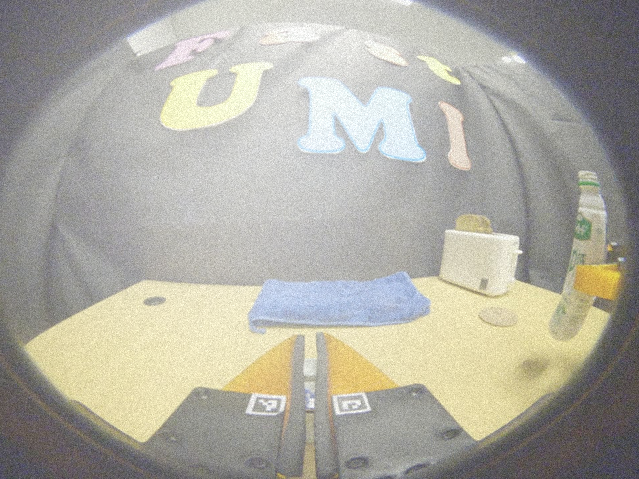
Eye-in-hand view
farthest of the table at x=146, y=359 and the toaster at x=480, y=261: the toaster
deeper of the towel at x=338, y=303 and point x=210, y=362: the towel at x=338, y=303
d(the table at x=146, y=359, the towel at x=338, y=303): 35.3 cm
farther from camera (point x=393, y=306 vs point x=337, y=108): point x=337, y=108
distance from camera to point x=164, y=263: 49.1 cm
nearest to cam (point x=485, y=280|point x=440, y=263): point x=485, y=280
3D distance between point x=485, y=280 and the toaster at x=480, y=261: 5.8 cm
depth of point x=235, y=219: 48.9 cm
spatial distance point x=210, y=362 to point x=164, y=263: 41.8 cm
